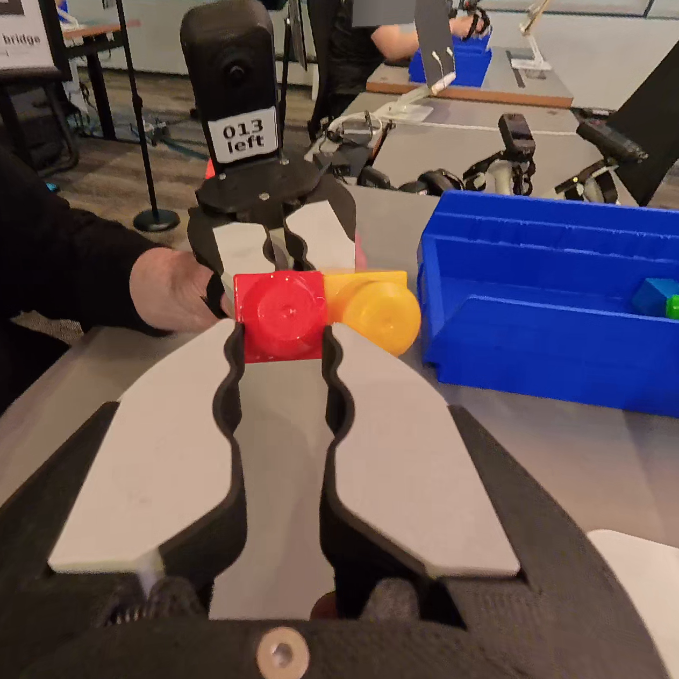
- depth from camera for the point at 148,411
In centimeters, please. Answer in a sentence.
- The camera is separated from the point at 148,411 by 8.7cm.
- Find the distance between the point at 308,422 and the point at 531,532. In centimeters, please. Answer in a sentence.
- Going straight from the point at 308,422 to the point at 531,532 covers 28.9cm.
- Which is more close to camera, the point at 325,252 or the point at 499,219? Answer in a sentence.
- Depth-wise, of the point at 325,252 and the point at 499,219, the nearer is the point at 325,252.
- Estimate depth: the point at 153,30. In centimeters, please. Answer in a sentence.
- The camera depth at the point at 153,30 is 464.5cm.
